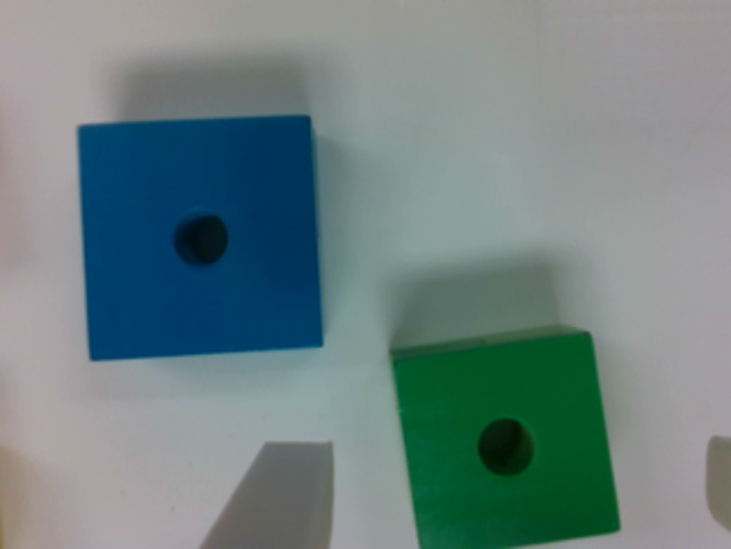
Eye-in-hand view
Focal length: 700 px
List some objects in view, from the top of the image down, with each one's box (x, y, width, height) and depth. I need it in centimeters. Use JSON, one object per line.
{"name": "blue cube", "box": [80, 117, 242, 242], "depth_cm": 23.0}
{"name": "green cube", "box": [393, 327, 226, 222], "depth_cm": 23.0}

